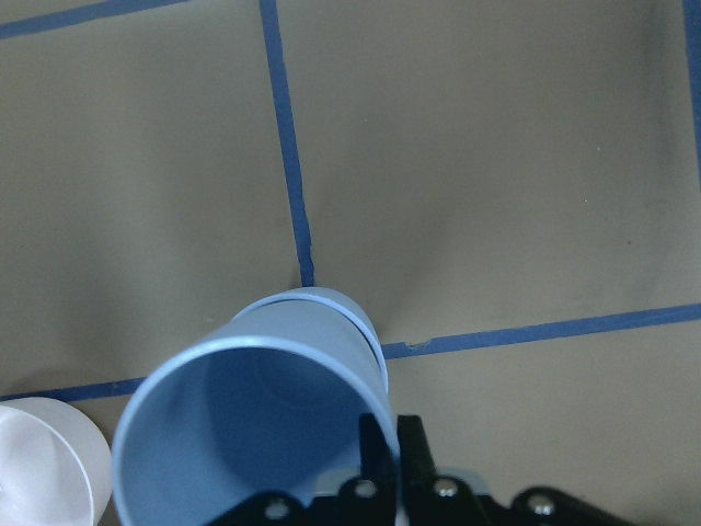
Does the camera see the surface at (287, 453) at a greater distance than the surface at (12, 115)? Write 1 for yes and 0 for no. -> 0
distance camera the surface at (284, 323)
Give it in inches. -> 7.1 inches
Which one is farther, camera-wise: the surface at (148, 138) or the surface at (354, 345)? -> The surface at (148, 138)
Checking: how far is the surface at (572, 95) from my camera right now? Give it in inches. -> 11.7 inches
